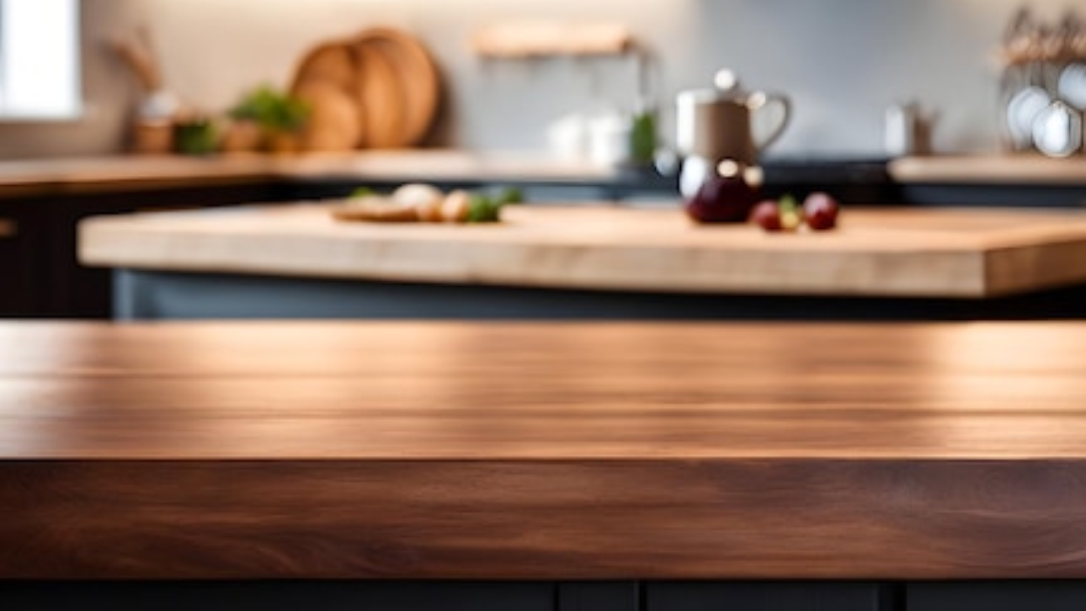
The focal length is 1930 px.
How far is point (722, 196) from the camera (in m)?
3.18
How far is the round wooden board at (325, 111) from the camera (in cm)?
645.7
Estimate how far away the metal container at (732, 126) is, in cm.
347.3
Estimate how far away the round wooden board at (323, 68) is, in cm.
667.2
